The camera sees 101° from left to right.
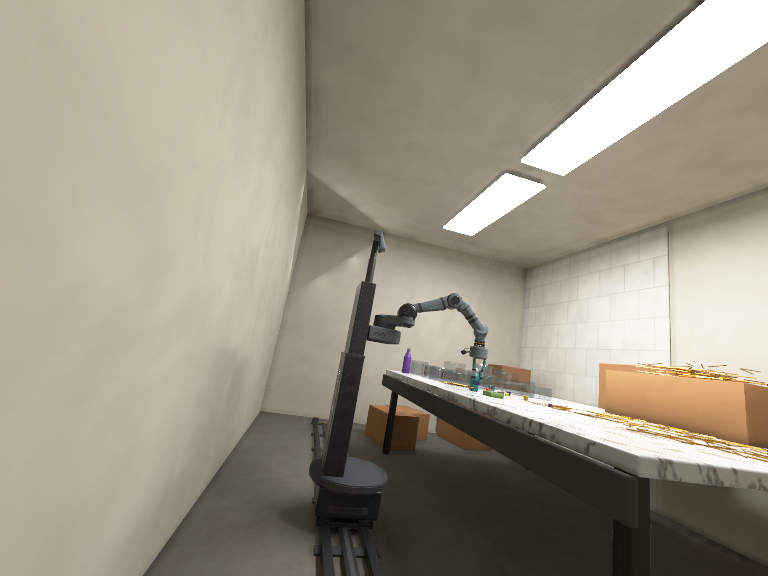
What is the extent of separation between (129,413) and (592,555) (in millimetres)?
2379

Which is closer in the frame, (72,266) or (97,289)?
(72,266)

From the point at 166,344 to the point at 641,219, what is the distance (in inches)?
154.80

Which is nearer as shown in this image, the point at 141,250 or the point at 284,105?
the point at 141,250

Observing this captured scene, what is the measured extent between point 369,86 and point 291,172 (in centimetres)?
80.8

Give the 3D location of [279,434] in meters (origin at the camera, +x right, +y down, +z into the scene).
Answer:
(-0.995, 1.395, 3.003)

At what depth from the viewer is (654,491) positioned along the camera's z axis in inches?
105.57

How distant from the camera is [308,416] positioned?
3891 millimetres

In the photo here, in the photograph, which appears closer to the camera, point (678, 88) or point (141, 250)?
point (141, 250)

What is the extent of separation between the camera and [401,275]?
447.9 cm

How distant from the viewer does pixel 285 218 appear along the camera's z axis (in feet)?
8.362

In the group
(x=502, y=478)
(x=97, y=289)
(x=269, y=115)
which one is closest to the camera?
(x=97, y=289)

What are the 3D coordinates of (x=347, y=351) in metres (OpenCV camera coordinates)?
(-0.208, 0.362, 1.800)

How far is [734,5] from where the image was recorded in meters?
1.316

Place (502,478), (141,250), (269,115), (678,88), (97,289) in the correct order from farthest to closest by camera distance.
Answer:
(502,478) → (678,88) → (269,115) → (141,250) → (97,289)

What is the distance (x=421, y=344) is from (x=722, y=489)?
2925mm

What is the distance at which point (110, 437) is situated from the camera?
719 mm

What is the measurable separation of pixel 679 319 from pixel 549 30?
264.4 centimetres

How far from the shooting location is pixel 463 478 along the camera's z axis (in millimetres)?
2665

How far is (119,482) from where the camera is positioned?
2.636 feet

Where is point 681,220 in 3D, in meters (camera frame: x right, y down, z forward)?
(2.760, -0.626, 2.925)

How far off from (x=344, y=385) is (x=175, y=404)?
2.660 feet

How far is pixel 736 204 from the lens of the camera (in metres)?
2.546
